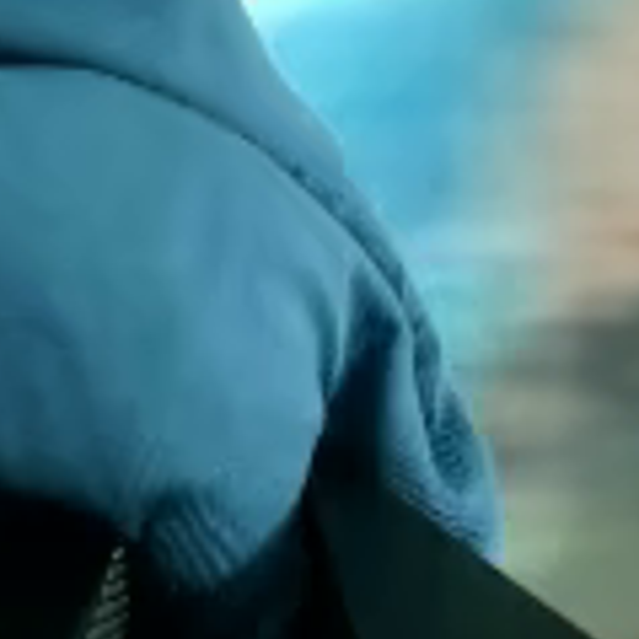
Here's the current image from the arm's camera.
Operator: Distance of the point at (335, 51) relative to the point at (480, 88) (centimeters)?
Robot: 4.2 centimeters or so.
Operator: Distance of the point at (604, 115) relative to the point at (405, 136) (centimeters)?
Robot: 6.0 centimeters or so.
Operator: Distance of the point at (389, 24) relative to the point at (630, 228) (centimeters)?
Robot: 9.0 centimeters or so.
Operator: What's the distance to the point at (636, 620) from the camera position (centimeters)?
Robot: Its depth is about 37.2 centimeters.
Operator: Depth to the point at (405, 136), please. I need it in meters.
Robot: Somewhere near 0.329 meters.
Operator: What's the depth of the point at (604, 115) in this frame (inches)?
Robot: I'd say 13.8 inches.
